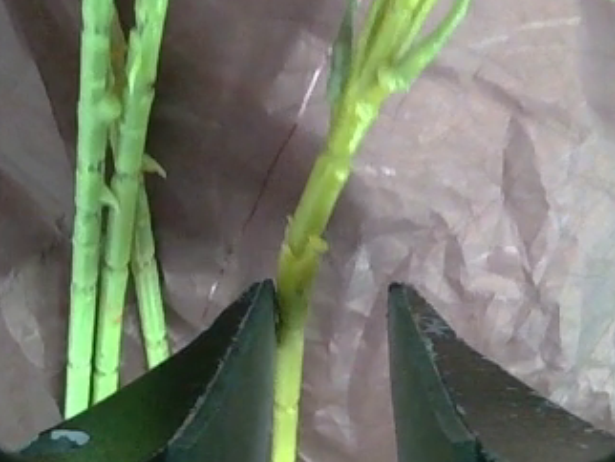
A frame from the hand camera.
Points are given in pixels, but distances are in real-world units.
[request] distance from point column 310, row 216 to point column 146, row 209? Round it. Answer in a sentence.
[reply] Measured in 3D, the distance from point column 310, row 216 to point column 146, row 209 is 3 centimeters.
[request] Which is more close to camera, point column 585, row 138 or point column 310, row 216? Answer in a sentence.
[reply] Of point column 585, row 138 and point column 310, row 216, the camera is closer to point column 310, row 216.
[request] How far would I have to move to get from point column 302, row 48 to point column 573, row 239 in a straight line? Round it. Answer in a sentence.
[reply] The 3D distance between point column 302, row 48 and point column 573, row 239 comes to 8 centimeters.
